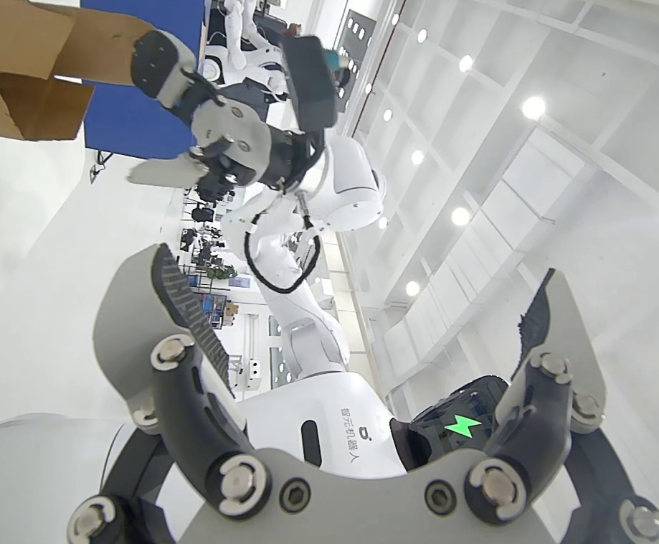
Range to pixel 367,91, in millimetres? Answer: Approx. 7730 millimetres.
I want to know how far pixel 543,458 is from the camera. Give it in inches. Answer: Approx. 2.6 inches.
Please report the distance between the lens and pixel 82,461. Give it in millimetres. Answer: Approx. 463 millimetres.
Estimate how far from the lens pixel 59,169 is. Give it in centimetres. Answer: Approx. 56.2 centimetres.
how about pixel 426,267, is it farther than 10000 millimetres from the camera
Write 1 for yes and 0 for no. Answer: 0
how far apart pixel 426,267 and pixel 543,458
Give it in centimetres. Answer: Approx. 635.3 centimetres.
